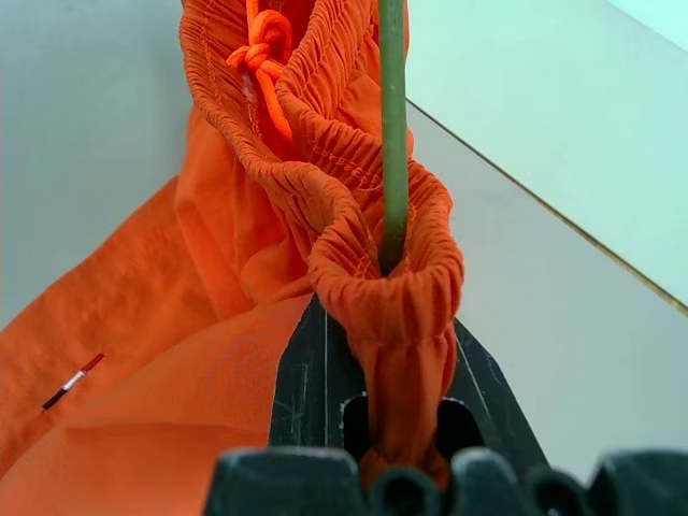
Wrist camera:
For this image, determine the depth of the spot at <104, 362>. (Unit: inches) Round it.
8in
Work out how far the spot at <105, 475> is from the camera's viewpoint. (Unit: inches) Round it.
7in
Give a pixel on a knotted drawstring, and its distance along the optical axis in inches.
<267, 54>, 6in
